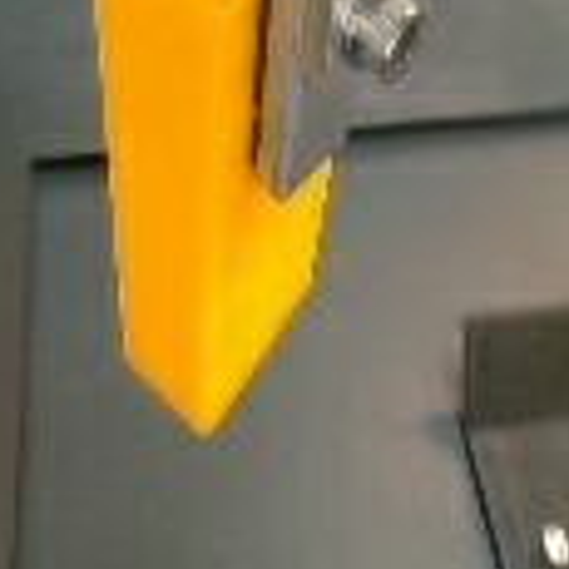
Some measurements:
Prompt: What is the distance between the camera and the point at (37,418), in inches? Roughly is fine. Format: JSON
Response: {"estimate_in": 14}

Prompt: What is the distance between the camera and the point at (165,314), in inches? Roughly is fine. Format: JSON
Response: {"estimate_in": 7}

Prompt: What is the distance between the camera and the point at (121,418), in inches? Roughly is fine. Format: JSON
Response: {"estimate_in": 14}

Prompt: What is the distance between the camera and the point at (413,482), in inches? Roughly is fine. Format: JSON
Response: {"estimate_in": 14}

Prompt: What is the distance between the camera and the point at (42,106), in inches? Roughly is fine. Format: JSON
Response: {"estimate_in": 16}

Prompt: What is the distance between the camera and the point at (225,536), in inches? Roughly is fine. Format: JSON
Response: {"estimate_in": 13}

